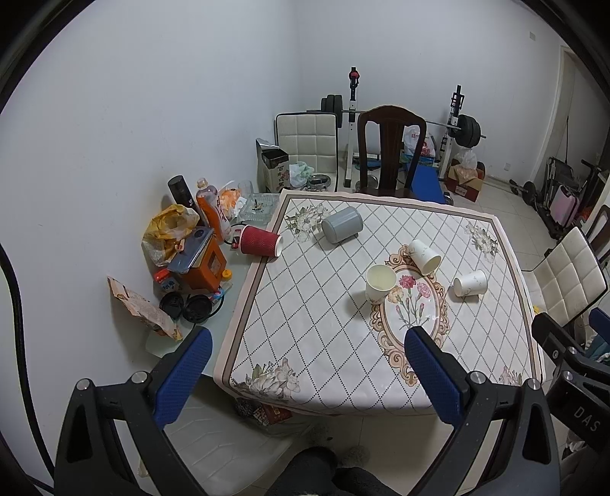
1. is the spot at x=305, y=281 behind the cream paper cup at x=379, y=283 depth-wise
Yep
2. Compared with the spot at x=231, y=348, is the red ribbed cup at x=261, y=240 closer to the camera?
Nope
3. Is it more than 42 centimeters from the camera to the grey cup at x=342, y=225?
Yep
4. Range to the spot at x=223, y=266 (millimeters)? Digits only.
674
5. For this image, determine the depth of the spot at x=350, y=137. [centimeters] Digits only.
214.4
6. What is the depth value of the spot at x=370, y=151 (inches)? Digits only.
91.4
